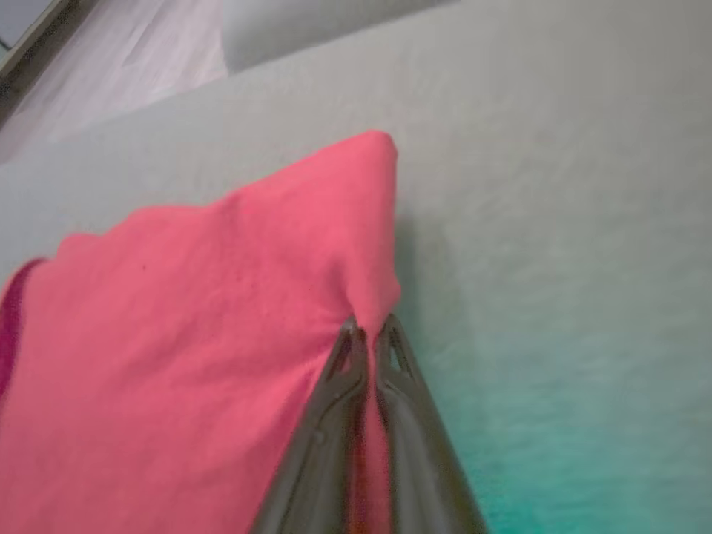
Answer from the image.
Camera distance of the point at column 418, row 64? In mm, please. approximately 201mm
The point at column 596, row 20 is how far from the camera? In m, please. approximately 0.173m
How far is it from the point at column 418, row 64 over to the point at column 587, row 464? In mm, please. approximately 196mm
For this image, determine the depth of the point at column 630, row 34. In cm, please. approximately 16.1cm
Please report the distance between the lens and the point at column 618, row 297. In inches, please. approximately 4.2in
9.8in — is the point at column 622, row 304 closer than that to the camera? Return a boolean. true
